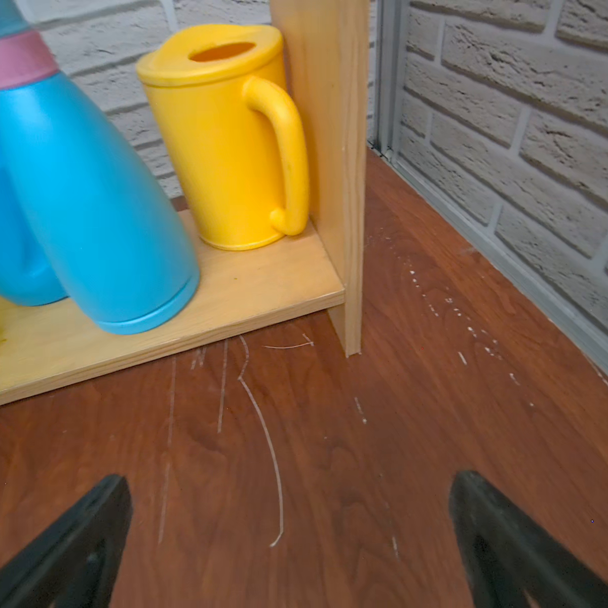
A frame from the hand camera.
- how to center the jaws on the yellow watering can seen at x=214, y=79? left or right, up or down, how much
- 4.7 centimeters to the left and 10.5 centimeters up
